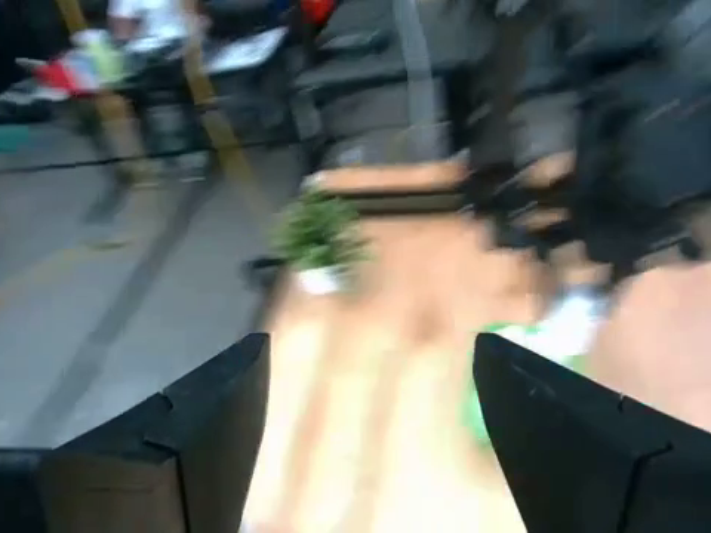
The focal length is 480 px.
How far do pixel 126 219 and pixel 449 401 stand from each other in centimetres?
302.6

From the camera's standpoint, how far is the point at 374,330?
2.506 ft

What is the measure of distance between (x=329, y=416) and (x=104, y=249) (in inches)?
108.14

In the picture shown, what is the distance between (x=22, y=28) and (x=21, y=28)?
0.01m

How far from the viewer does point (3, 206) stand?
3665mm

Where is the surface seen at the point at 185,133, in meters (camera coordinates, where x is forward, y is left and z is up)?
(3.439, 1.252, 0.977)

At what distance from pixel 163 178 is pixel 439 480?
3.40m

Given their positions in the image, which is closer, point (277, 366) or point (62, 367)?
point (277, 366)

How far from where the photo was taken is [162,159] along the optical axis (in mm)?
3557

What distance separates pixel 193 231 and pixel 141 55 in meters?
1.02

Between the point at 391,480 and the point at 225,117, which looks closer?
the point at 391,480

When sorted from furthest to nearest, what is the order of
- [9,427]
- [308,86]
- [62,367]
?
[62,367]
[9,427]
[308,86]

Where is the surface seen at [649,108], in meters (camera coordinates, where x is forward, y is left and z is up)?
(0.341, -0.199, 0.107)

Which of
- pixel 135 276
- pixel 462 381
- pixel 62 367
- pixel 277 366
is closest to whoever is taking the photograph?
pixel 462 381

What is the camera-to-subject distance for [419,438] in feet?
2.03

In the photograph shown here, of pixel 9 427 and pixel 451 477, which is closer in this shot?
pixel 451 477

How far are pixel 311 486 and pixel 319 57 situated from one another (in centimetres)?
107.4

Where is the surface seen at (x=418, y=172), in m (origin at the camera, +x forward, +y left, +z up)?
(1.051, -0.133, 0.203)

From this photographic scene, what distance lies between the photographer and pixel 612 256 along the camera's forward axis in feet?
1.33

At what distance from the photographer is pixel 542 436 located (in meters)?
0.08

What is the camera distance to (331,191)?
1069 millimetres

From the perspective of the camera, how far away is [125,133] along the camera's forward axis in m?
3.54

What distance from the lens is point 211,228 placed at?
284.2cm
